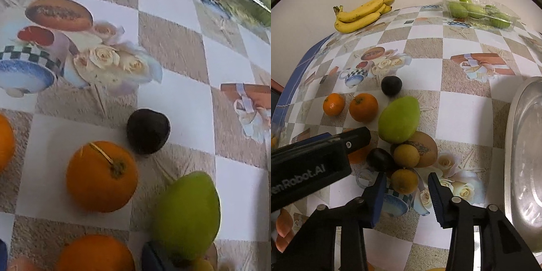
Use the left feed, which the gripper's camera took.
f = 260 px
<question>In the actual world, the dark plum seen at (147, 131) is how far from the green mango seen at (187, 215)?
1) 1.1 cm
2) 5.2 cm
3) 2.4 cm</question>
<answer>2)</answer>
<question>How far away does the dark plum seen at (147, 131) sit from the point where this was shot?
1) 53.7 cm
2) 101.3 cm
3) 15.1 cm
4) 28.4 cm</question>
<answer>3)</answer>
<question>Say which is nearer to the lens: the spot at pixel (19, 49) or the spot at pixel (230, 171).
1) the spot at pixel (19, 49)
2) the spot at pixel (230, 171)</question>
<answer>1)</answer>
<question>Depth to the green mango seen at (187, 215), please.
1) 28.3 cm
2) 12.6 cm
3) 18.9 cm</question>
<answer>2)</answer>
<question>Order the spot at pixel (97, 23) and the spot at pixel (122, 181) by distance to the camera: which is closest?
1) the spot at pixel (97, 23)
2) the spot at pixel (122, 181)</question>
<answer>2)</answer>
